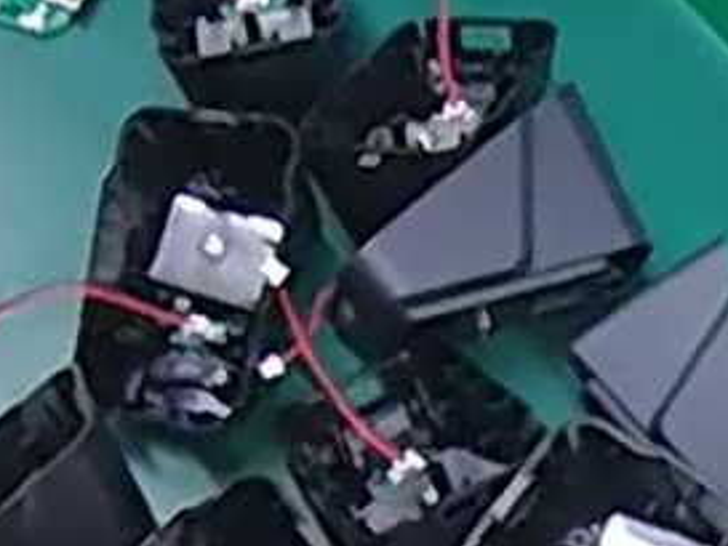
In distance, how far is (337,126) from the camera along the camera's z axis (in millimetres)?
415

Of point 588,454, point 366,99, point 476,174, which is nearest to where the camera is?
point 588,454

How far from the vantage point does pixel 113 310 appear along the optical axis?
1.307 feet

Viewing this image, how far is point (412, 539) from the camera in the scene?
33.2cm

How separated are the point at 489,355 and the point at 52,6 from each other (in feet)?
0.501

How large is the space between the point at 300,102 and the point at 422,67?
38mm

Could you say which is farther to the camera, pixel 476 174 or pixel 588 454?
pixel 476 174

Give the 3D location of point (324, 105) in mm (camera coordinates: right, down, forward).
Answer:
(-9, -39, 415)

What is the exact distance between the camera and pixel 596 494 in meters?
0.334

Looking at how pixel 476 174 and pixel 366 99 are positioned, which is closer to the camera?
pixel 476 174

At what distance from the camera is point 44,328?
0.399 m

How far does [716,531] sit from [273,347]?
0.104 metres

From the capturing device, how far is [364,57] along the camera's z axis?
16.90 inches

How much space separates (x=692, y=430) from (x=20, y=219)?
0.558 ft

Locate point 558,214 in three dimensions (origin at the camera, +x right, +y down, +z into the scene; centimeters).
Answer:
(4.2, -1.2, 38.4)

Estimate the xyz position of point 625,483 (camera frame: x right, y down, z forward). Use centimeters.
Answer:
(4.9, 4.0, 33.5)

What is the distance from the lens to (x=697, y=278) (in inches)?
14.48

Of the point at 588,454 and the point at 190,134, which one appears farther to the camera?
the point at 190,134

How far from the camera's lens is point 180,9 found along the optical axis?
0.434 metres

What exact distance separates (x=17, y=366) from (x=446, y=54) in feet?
0.427

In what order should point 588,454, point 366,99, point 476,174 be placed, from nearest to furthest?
point 588,454
point 476,174
point 366,99

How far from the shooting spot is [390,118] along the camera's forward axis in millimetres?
421

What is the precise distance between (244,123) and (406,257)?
0.155ft
